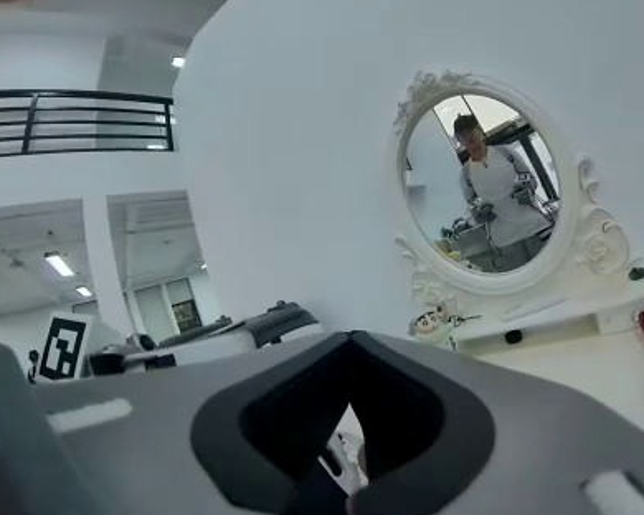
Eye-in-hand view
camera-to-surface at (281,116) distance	107.7 centimeters.
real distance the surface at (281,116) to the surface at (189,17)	423.5 centimeters.
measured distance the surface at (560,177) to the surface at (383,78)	63.1 centimeters.
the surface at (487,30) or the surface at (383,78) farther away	The surface at (383,78).
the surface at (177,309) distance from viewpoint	640.2 centimeters.
